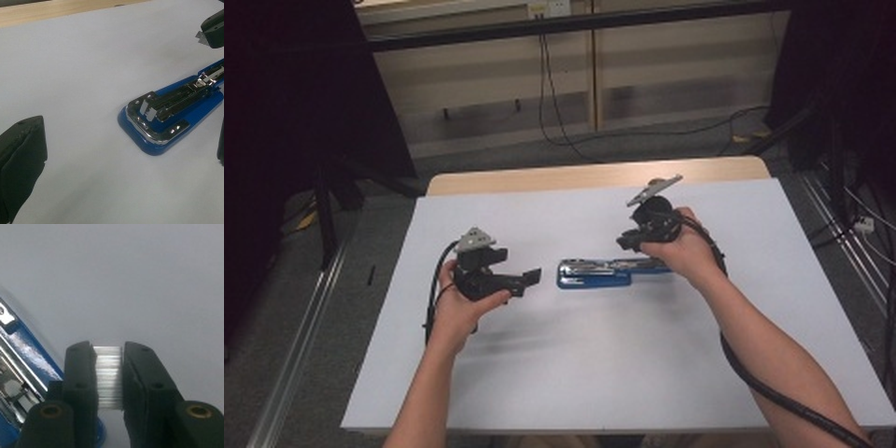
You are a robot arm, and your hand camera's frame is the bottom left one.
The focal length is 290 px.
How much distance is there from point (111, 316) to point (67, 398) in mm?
119

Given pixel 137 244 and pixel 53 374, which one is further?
pixel 137 244

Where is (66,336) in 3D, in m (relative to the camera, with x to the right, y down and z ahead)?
(-0.029, 0.000, 0.181)

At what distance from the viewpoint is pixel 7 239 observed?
0.217 meters

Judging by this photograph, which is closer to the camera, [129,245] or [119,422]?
[119,422]

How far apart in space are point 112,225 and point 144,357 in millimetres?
163

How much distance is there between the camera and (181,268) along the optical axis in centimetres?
20.9

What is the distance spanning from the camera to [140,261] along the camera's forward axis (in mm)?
211

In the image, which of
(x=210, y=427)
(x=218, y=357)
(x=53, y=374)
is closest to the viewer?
(x=210, y=427)

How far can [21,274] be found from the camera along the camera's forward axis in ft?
0.663

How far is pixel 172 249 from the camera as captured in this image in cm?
21.7

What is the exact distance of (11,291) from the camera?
0.640 ft

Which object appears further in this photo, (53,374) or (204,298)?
(204,298)

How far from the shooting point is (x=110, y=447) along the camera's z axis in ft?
0.500

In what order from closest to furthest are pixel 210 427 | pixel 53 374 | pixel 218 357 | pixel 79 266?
pixel 210 427, pixel 53 374, pixel 218 357, pixel 79 266

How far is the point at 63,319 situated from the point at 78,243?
6.7 centimetres

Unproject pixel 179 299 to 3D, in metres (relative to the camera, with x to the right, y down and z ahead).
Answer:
(0.044, -0.024, 0.197)

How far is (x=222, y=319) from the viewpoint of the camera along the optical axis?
191 mm

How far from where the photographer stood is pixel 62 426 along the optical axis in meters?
0.063

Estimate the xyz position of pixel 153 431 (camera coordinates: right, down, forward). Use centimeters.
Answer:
(1.1, 2.5, 7.5)

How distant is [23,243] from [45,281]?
0.138ft

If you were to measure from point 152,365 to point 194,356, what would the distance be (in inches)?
3.92

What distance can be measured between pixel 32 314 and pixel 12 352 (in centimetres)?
4.4
